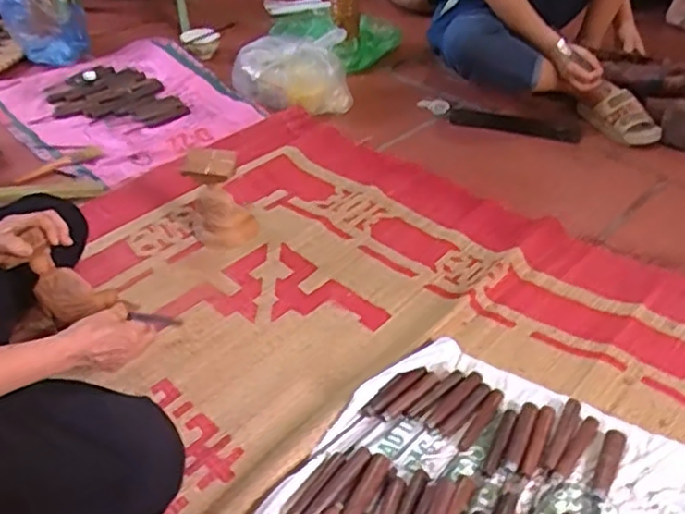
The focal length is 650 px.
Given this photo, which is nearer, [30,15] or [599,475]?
[599,475]

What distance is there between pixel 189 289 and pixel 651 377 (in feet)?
2.383

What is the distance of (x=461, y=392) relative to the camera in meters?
0.908

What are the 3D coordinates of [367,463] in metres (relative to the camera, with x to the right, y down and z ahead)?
(0.032, 0.261, 0.824)

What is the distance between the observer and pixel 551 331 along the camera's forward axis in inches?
40.22

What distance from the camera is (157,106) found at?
5.108ft

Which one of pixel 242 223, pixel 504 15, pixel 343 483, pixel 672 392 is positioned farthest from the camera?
pixel 504 15

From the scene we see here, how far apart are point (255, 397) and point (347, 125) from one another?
82.2 centimetres

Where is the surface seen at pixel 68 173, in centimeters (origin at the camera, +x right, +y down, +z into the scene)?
(-56.3, -17.2, 134.0)

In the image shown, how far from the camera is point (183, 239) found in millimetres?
1188

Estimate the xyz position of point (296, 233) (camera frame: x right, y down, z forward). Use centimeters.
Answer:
(-8.5, -4.3, 119.6)

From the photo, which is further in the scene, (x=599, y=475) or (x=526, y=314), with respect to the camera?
(x=526, y=314)

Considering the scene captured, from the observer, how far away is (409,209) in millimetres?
1256

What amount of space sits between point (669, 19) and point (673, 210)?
3.543 feet

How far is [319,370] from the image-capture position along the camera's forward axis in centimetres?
95.8

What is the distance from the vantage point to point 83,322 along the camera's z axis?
2.701 feet

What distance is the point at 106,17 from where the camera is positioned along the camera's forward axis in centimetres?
190.3

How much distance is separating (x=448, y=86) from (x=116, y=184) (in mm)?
873

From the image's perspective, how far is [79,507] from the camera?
0.712m

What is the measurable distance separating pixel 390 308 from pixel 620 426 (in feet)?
1.240

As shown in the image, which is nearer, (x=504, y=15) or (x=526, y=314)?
(x=526, y=314)

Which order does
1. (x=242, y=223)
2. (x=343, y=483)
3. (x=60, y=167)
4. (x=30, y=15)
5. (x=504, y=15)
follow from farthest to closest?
(x=30, y=15) → (x=504, y=15) → (x=60, y=167) → (x=242, y=223) → (x=343, y=483)

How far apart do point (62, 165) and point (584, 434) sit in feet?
3.651
